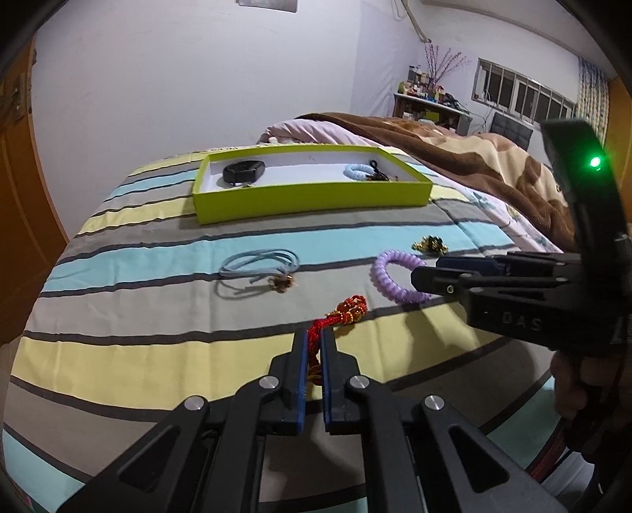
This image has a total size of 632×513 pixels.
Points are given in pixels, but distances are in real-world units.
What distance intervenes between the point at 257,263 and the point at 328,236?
71mm

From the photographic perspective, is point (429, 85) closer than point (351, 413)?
No

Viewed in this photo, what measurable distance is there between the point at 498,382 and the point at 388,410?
122mm

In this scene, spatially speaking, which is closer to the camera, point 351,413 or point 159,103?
point 351,413

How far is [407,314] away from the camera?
6.28 inches

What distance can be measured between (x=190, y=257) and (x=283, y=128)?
0.641 m

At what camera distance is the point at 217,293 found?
16.2 centimetres

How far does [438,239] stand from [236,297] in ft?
0.614

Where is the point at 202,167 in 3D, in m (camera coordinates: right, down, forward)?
(-0.139, -0.130, 0.263)

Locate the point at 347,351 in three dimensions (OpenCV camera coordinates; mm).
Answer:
(20, 47, 137)

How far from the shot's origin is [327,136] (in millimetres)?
602

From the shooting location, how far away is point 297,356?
3.62 inches

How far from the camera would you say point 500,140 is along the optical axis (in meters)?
0.611

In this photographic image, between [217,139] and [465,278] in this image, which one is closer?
[465,278]

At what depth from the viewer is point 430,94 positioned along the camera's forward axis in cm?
179.0

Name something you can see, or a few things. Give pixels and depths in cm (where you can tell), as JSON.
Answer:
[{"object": "lime-green box", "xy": [312, 197], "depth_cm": 23.4}, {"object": "red-and-gold bracelet", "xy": [350, 310]}]

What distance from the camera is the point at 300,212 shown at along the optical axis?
0.801 feet

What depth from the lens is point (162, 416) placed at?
0.094 metres
